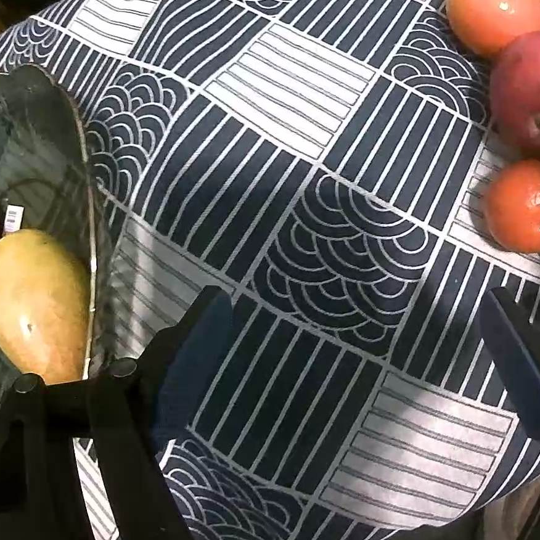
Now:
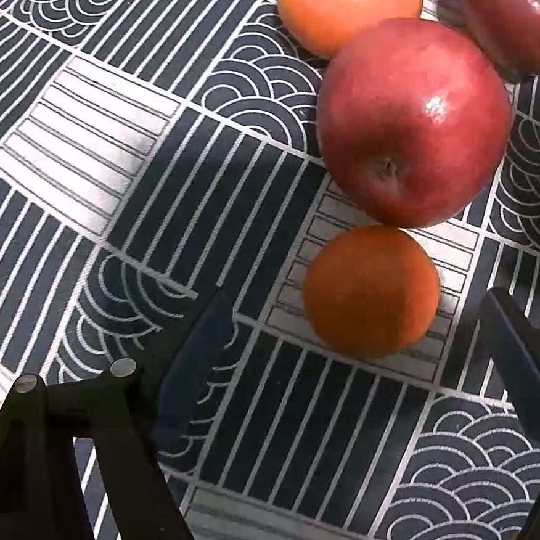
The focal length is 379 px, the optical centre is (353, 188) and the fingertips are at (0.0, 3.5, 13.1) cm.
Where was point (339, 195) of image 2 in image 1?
[494, 149]
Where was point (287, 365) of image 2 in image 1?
[462, 267]
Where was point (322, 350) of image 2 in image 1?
[487, 256]
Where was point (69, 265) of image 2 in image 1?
[287, 180]
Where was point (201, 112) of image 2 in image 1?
[392, 80]
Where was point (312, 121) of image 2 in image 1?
[471, 97]
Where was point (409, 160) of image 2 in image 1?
out of view
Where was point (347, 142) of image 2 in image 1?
[521, 106]
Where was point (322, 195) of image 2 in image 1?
[482, 148]
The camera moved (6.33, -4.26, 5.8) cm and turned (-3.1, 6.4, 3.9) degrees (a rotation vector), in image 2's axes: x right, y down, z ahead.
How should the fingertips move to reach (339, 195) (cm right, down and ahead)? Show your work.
Match in image 1: (494, 149)
Lens distortion: too large to triangulate
Depth by eye: about 16.3 cm
Right of the camera = (x - centre x) * depth / focal length = (339 - 353) * 16.3 / 379 = -0.6 cm
Down from the camera = (y - centre y) * depth / focal length = (195 - 188) * 16.3 / 379 = 0.3 cm
Offset = (right, down, depth) - fingertips = (-0.6, 0.3, 16.3) - (0.0, 3.5, 13.1) = (-0.6, -3.2, 3.2) cm
Between the fingers? no
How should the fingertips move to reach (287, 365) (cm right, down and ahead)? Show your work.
Match in image 1: (462, 267)
Lens distortion: too large to triangulate
Depth by eye: about 13.6 cm
Right of the camera: about -2.6 cm
Down from the camera: about 7.0 cm
Offset = (right, down, depth) - fingertips = (-2.6, 7.0, 13.6) - (0.0, 3.5, 13.1) = (-2.6, 3.5, 0.5) cm
Between the fingers? no
